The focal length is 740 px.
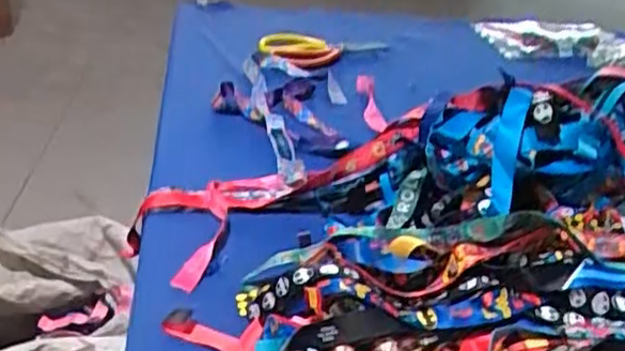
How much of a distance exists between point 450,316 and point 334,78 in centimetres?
53.1

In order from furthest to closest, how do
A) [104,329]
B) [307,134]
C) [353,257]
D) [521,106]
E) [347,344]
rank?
[104,329]
[307,134]
[521,106]
[353,257]
[347,344]

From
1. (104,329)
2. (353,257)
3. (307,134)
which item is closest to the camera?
(353,257)

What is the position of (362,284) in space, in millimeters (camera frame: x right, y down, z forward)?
(36, 77, 531)

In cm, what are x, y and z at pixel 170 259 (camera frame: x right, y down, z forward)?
(-12.1, 7.1, 63.4)

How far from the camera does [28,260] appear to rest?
1297 millimetres

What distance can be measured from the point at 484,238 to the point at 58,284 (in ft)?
2.961

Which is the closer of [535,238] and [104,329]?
[535,238]

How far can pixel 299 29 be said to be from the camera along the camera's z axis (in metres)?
1.089

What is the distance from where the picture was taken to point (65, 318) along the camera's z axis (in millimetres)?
1245

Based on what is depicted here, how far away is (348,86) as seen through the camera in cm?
100.2

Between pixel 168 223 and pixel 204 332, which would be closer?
pixel 204 332

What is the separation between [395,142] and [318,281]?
23.1 cm

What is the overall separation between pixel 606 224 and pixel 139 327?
381 mm

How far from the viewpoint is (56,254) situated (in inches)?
50.66

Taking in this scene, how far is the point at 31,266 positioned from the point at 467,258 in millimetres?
982

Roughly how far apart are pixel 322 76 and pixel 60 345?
0.527 metres

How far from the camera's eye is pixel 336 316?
1.693 ft

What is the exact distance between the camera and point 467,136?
0.640 metres

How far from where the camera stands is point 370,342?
51.5 cm

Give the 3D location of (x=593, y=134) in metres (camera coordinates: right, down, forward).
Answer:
(0.241, -0.035, 0.641)

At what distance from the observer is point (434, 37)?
1.141m
